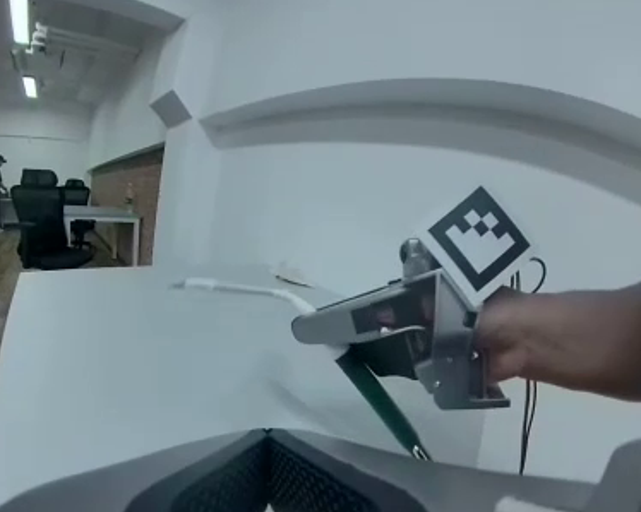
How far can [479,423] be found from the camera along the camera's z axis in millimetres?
389

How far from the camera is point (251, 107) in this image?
1.173m

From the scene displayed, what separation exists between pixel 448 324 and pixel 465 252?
48mm

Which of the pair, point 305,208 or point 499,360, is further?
point 305,208

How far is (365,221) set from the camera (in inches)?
39.18

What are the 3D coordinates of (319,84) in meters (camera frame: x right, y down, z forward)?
(0.017, -0.644, 0.918)

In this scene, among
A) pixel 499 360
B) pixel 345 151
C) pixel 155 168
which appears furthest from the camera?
pixel 155 168

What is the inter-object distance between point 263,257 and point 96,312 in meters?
0.908

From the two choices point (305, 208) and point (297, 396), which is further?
point (305, 208)

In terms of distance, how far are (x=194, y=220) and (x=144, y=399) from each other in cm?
146.7

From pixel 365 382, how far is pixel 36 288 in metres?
0.754

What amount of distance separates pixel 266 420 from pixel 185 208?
1510mm

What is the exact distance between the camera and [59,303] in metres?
0.379

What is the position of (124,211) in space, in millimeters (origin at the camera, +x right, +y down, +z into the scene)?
(-2206, -605, 2463)

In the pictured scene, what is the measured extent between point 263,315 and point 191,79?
1.550 meters

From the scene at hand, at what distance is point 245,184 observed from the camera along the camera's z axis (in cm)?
137.9

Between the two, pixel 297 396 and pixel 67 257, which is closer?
pixel 297 396

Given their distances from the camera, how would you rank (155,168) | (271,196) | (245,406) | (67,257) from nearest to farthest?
(245,406), (271,196), (67,257), (155,168)

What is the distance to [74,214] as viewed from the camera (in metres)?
1.796

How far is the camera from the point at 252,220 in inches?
52.74

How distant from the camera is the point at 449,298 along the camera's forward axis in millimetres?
167

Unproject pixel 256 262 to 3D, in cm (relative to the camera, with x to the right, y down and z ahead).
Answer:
(-33.1, 3.1, 131.4)

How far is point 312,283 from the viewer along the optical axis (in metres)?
1.069
